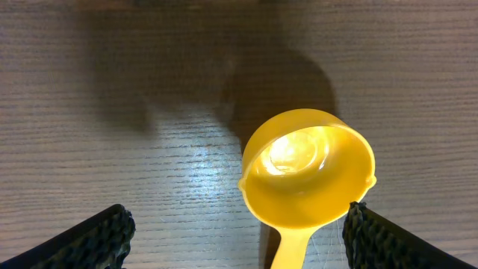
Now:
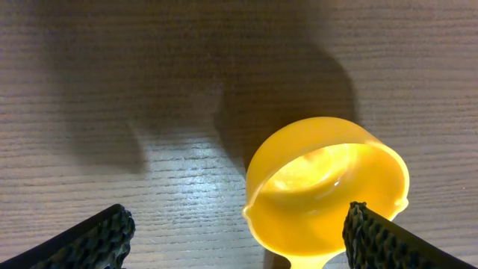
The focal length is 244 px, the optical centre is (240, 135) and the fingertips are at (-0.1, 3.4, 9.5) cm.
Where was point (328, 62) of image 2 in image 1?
[309, 65]
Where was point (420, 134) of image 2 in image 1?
[392, 126]
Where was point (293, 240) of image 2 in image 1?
[283, 216]
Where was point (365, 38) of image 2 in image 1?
[339, 46]
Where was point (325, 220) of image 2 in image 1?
[311, 200]
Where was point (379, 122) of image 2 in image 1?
[356, 116]
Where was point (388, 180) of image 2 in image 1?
[359, 161]
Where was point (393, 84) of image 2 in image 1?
[366, 83]
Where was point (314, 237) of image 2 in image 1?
[301, 214]
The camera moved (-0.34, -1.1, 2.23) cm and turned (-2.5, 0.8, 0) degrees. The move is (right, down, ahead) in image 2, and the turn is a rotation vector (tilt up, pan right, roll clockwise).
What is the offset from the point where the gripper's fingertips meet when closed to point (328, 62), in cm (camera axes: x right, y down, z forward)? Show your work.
Same point in image 1: (309, 65)
Lens distortion: small
With the camera's turn undone = (309, 65) rotated by (2.5, -0.8, 0) degrees = (306, 54)
Shift in x = 306 − 328 = -22 px
Pixels from centre = 306 − 240 = 66 px
Depth = (focal length × move right − pixels from centre × move ahead) ÷ shift = (244 × (-0.34) − 66 × 2.23) ÷ (-22) = (-82.96 − 147.18) ÷ (-22) = -230.14 ÷ (-22) = 10.5 cm
Right of the camera = (x − centre x) × depth ÷ focal length = (328 − 240) × 10.5 ÷ 244 = 3.8 cm
Down from the camera = (y − centre y) × depth ÷ focal length = (62 − 135) × 10.5 ÷ 244 = -3.1 cm
From the fingertips = (right, down, depth) − fingertips = (3.8, -3.1, 10.5) − (-0.1, 3.4, 9.5) = (3.9, -6.5, 1.0) cm
Between the fingers? no
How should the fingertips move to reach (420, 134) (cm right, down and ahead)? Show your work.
Same point in image 1: (392, 126)
Lens distortion: small
With the camera's turn undone = (392, 126) rotated by (2.5, -0.8, 0) degrees = (388, 115)
Shift in x = 388 − 420 = -32 px
Pixels from centre = 388 − 240 = 148 px
Depth = (focal length × move right − pixels from centre × move ahead) ÷ shift = (244 × (-0.34) − 148 × 2.23) ÷ (-32) = (-82.96 − 330.04) ÷ (-32) = -413 ÷ (-32) = 12.9 cm
Right of the camera ≈ 9.7 cm
Down from the camera ≈ 0.0 cm
From the fingertips = (right, down, depth) − fingertips = (9.7, 0.0, 12.9) − (-0.1, 3.4, 9.5) = (9.8, -3.4, 3.4) cm
Between the fingers? no
